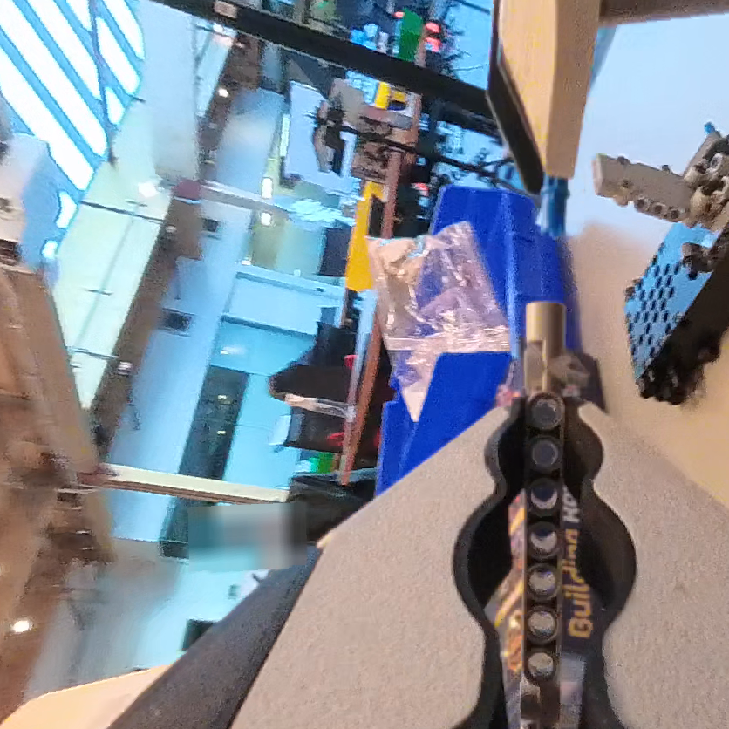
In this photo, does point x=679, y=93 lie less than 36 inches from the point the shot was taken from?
yes

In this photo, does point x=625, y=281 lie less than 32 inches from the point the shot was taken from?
yes

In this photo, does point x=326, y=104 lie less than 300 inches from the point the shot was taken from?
yes

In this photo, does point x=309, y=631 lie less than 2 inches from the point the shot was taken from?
no

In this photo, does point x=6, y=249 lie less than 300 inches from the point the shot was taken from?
yes

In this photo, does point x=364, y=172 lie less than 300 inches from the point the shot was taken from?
yes

